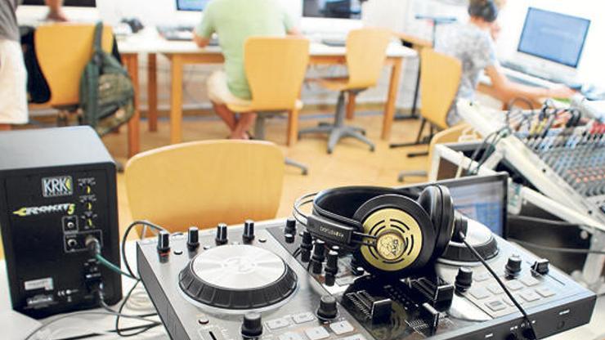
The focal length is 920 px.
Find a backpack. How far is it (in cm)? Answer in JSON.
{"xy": [105, 91], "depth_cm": 325.6}
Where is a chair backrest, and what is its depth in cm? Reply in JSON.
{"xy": [205, 184], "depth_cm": 191.8}
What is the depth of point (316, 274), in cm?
133.3
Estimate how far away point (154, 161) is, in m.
1.838
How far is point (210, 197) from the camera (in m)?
1.931
